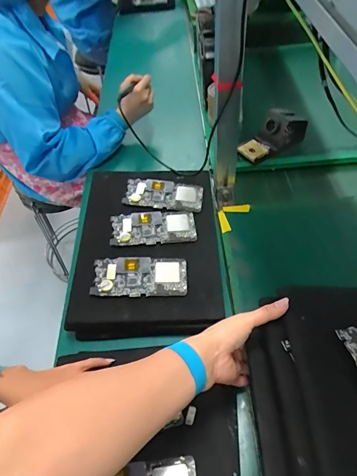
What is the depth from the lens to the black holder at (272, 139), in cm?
80.0
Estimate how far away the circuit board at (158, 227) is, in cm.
66.4
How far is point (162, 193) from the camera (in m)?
0.701
